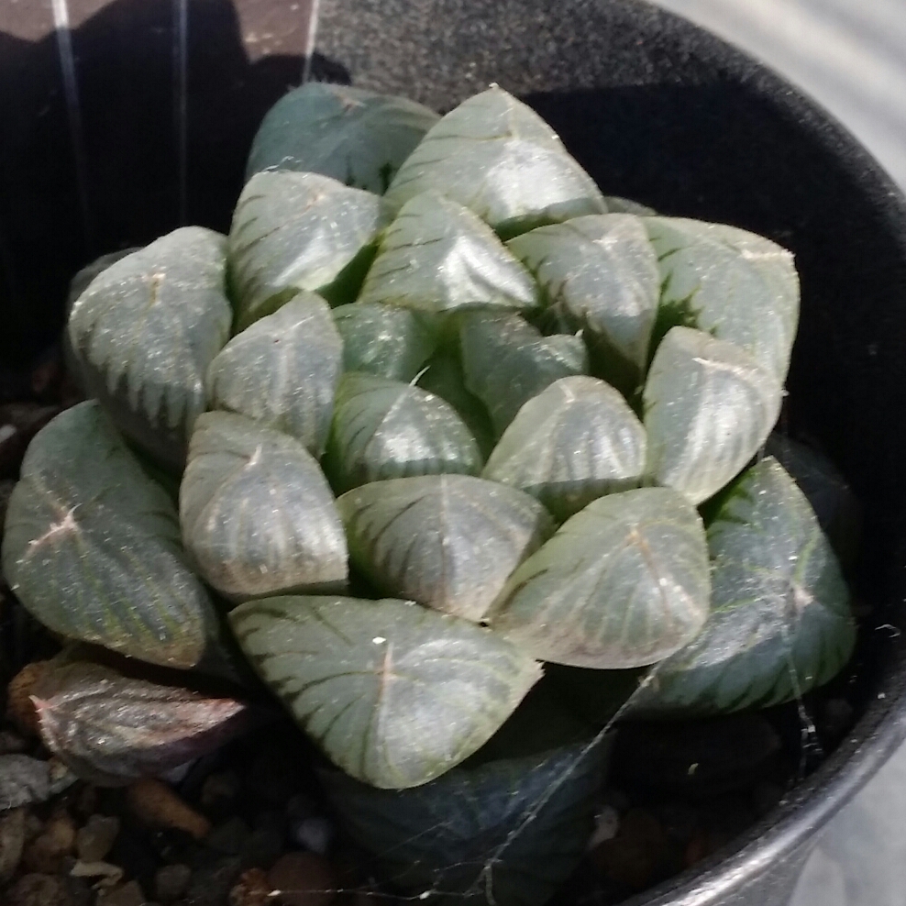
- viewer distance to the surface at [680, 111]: 6.2in.
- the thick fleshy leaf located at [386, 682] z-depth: 4.4in.
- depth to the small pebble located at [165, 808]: 5.5in.
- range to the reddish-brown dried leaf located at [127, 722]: 4.9in.
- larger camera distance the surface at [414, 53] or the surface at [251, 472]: The surface at [414, 53].
